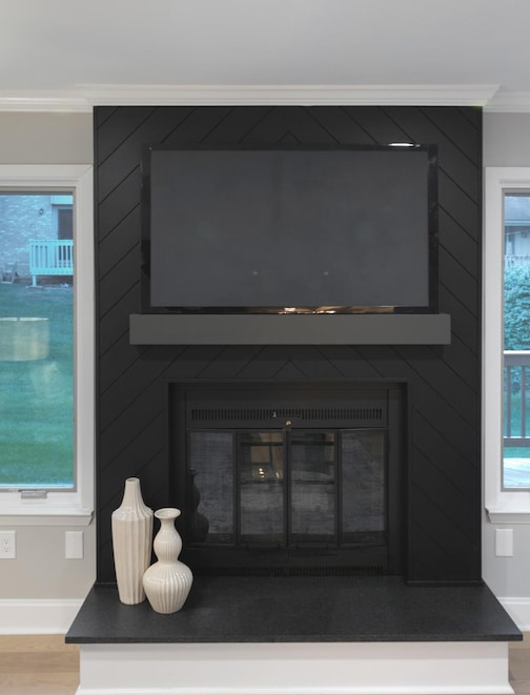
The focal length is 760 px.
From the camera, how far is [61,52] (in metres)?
2.86

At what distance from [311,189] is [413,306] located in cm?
67

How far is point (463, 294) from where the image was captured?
3.33 metres

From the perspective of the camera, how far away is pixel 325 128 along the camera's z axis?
10.9 feet

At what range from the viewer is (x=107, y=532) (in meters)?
3.34

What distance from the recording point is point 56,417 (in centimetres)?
363

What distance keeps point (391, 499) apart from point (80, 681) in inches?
59.9

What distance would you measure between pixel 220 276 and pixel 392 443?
1.08 meters

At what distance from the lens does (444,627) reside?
2.90 m

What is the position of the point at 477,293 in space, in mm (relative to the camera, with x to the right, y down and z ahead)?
(936, -235, 3333)

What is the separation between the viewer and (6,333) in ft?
11.9

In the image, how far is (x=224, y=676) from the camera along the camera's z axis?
114 inches

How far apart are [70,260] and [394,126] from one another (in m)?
1.60

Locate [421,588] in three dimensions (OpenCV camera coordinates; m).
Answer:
(0.69, 1.06, 3.30)

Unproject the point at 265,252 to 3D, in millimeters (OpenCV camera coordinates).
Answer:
(3, -407, 3296)

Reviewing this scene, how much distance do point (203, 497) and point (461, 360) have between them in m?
1.32

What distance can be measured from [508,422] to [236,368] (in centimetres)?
132

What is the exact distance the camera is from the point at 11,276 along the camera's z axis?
363 centimetres
